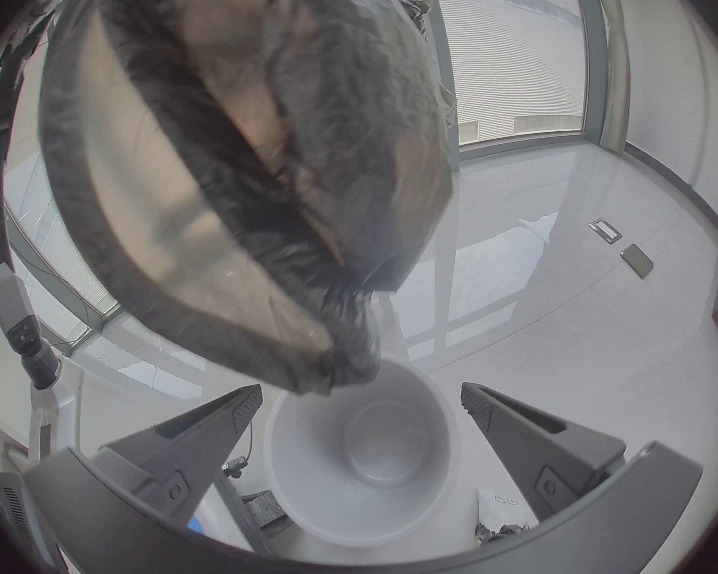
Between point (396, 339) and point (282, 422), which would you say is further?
point (396, 339)

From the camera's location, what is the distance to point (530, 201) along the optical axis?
0.674m

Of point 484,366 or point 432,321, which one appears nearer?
point 484,366

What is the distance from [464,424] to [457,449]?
251 mm

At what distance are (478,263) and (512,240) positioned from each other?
17.1cm

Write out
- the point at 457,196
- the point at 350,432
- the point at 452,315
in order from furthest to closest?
the point at 457,196, the point at 452,315, the point at 350,432

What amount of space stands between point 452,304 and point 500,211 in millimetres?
472

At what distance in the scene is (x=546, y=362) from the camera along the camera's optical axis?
0.362 meters

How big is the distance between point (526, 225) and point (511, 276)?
261 millimetres

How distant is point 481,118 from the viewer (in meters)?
0.881

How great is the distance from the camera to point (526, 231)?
1.950ft

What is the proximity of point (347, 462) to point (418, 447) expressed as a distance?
0.144 m

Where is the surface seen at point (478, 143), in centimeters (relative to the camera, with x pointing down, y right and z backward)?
(-81.4, 68.1, -96.1)

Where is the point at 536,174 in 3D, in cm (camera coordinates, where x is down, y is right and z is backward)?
(-55.3, 88.3, -77.4)

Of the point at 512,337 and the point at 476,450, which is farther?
the point at 512,337

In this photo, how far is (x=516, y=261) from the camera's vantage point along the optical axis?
0.542m

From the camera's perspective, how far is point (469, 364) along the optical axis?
0.425 meters

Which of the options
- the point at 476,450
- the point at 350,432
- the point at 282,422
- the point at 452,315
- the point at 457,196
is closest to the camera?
the point at 282,422

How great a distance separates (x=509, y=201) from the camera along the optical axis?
27.78 inches

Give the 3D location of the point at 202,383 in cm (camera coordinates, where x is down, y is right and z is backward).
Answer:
(32.4, -52.1, -57.3)

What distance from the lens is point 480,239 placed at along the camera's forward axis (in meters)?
0.633

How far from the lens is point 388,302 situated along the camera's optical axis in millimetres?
574

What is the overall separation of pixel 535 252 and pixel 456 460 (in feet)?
2.139
